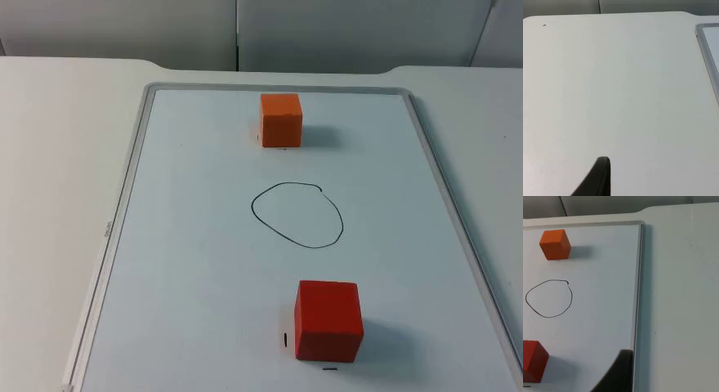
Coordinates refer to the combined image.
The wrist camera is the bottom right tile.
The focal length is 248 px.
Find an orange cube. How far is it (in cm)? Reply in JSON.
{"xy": [554, 244], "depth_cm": 55.6}
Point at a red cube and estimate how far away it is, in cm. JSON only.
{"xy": [526, 360], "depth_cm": 36.2}
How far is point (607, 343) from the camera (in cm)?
43.5
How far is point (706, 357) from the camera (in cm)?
40.5
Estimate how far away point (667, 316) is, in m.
0.466
